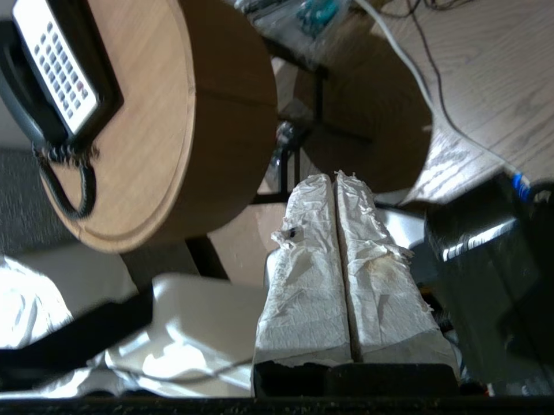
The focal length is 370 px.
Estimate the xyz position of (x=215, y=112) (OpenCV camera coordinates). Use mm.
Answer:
(-72, -111, 436)

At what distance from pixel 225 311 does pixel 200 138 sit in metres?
0.194

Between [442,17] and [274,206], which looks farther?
[274,206]

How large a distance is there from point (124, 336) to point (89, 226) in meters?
0.282

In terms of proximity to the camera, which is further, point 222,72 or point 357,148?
point 357,148

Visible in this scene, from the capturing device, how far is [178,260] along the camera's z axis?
111.0 centimetres

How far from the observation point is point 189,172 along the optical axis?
0.431 m

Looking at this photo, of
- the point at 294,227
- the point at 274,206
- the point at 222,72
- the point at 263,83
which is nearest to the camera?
the point at 294,227

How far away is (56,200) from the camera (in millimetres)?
601

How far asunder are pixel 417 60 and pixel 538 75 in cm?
24.2

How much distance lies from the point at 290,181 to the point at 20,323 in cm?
69.5

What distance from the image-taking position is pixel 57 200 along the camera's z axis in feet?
1.972

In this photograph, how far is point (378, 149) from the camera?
893mm

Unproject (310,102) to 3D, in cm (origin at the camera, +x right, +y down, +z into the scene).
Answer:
(8.7, -27.8, 97.9)

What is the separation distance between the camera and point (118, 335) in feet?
1.102

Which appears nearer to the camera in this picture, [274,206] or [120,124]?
[120,124]

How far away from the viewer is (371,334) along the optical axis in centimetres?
7.3

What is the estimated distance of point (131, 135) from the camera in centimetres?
48.0

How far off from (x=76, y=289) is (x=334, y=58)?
827 millimetres

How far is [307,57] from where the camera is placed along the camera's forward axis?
0.852 metres

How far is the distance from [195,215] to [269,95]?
0.636 ft

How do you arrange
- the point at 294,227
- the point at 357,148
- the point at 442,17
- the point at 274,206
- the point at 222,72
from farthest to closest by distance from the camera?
the point at 274,206 > the point at 357,148 > the point at 442,17 > the point at 222,72 > the point at 294,227

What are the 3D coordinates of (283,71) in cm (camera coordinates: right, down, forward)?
(1.7, -37.7, 102.4)
